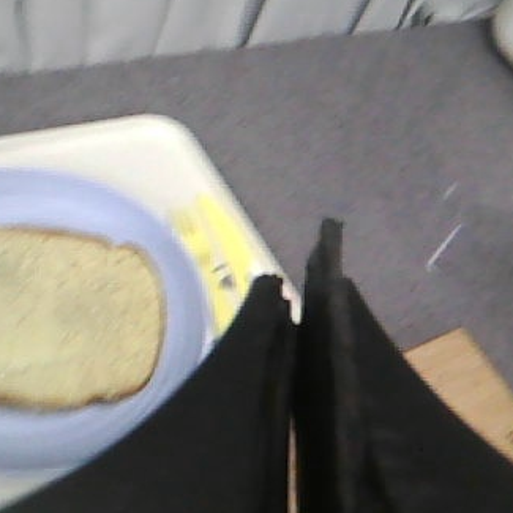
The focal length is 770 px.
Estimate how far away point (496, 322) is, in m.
0.671
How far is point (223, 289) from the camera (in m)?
0.582
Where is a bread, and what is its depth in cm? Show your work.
Position in the image: (37, 318)
Edges: (25, 405), (44, 229)
Size in pixels = √((44 − 25)² + (405 − 229)²) = 177 px
True size ≈ 10.4 cm
Depth = focal length × true size / size in pixels = 770 × 10.4 / 177 = 45.2 cm
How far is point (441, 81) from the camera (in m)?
0.898
